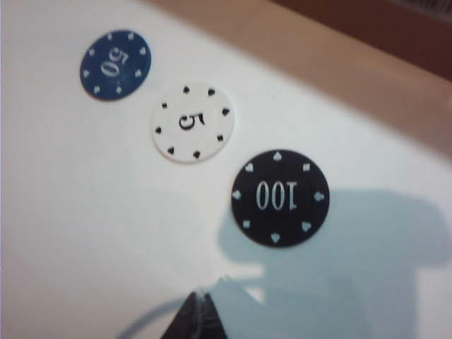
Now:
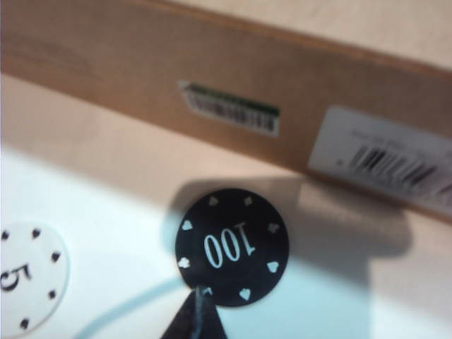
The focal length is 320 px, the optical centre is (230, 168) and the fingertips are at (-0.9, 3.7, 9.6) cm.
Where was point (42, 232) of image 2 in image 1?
[215, 92]
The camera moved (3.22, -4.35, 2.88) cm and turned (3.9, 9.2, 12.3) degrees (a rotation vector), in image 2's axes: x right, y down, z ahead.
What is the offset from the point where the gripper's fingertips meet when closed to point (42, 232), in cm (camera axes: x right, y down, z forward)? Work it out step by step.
Match in image 1: (215, 92)
Lens distortion: small
Corrected for the turn = (215, 92) rotated by (-3.9, -9.2, -12.3) degrees = (150, 124)
Disparity in x = 150 − 42 = 108 px
Pixels from centre = 150 − 230 = -80 px
Depth = (focal length × move right − pixels from centre × move ahead) / disparity = (320 × 3.22 − (-80) × 2.88) / 108 = (1030.4 − (-230.4)) / 108 = 1260.8 / 108 = 11.7 cm
Right of the camera = (x − centre x) × depth / focal length = (42 − 230) × 11.7 / 320 = -6.9 cm
Down from the camera = (y − centre y) × depth / focal length = (232 − 168) × 11.7 / 320 = 2.3 cm
From the fingertips = (right, down, depth) − fingertips = (-6.9, 2.3, 11.7) − (-0.9, 3.7, 9.6) = (-6.0, -1.4, 2.1) cm
Between the fingers? no
